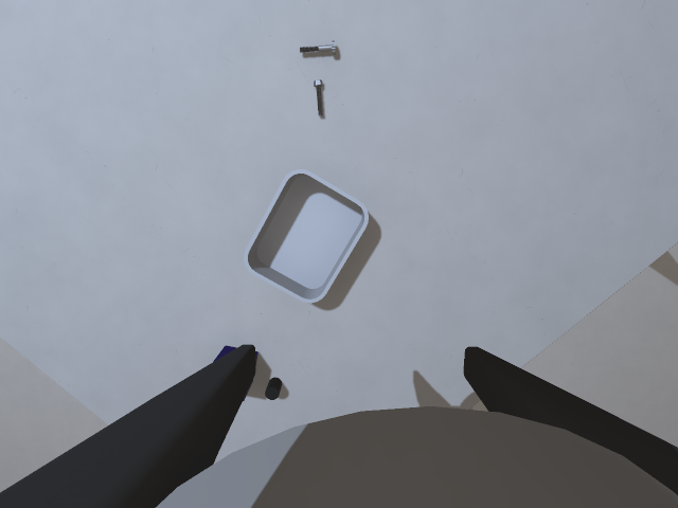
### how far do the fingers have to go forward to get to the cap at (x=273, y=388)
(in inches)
roughly 11.0in

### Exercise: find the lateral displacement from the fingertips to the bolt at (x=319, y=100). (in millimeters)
left 31mm

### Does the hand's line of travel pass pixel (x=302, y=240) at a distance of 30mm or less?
nope

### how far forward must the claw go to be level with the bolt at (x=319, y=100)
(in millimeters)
roughly 282mm

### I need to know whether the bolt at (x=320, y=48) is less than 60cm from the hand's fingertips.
yep

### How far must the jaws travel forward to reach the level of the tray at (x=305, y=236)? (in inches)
roughly 11.5in

